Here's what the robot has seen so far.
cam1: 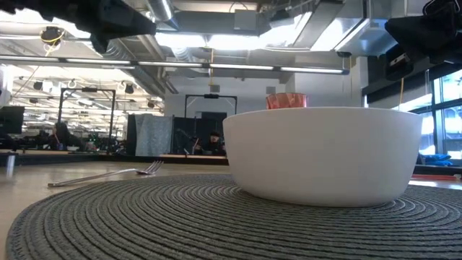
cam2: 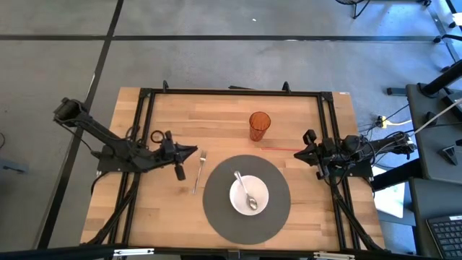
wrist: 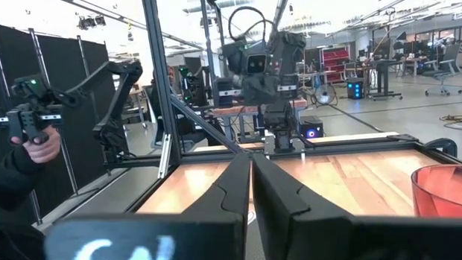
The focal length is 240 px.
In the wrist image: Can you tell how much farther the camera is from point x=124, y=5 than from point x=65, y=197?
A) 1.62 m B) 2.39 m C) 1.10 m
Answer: C) 1.10 m
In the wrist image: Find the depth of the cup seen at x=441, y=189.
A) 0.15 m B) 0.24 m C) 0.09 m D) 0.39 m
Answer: B) 0.24 m
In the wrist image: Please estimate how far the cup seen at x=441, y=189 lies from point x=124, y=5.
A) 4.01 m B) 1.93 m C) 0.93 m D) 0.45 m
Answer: A) 4.01 m
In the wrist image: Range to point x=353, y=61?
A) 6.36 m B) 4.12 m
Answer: B) 4.12 m
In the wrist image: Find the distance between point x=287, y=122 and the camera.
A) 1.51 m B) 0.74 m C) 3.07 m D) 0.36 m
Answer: B) 0.74 m
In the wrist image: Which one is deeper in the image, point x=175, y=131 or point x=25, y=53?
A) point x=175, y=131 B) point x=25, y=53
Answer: B) point x=25, y=53
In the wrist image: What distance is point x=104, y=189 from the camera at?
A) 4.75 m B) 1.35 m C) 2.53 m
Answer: C) 2.53 m
